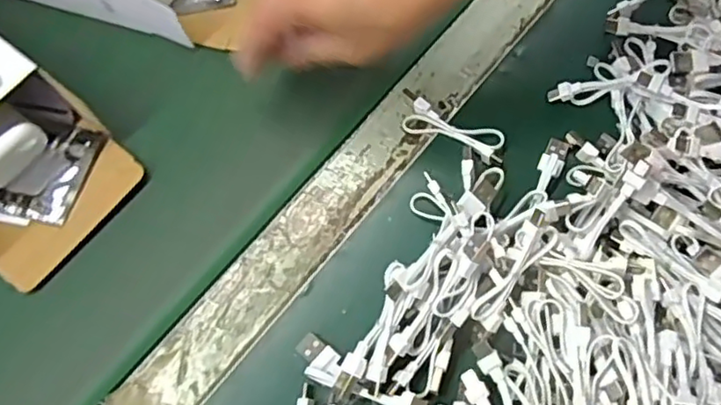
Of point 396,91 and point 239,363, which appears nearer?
point 239,363

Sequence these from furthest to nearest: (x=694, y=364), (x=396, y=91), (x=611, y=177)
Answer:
(x=396, y=91) → (x=611, y=177) → (x=694, y=364)

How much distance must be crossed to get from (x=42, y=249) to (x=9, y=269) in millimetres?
19

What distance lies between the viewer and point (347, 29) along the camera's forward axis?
1.013ft

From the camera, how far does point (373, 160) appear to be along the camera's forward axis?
38.9cm

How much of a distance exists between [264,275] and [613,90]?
0.237 m

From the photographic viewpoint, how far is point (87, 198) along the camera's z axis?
404 millimetres

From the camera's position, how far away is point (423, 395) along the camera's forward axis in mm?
324

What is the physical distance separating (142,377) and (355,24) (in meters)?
0.221

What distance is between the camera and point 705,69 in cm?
34.2

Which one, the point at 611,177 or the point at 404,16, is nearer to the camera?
the point at 404,16

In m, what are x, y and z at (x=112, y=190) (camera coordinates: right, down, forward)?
(-0.145, -0.009, 0.402)

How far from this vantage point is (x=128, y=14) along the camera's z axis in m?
0.429

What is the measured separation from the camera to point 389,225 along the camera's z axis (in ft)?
1.207

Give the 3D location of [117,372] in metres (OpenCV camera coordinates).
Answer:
(-0.127, 0.091, 0.365)

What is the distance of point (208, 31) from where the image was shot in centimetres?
43.2

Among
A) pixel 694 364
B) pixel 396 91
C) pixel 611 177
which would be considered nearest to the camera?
pixel 694 364

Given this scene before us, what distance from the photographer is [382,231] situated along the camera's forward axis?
1.206ft

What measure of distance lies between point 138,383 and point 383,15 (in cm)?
23.5

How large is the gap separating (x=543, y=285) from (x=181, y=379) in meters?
0.204

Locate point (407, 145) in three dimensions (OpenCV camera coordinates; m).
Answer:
(0.031, -0.036, 0.388)

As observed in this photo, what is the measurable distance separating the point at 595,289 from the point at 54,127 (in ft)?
1.118

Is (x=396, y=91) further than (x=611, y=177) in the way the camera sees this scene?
Yes
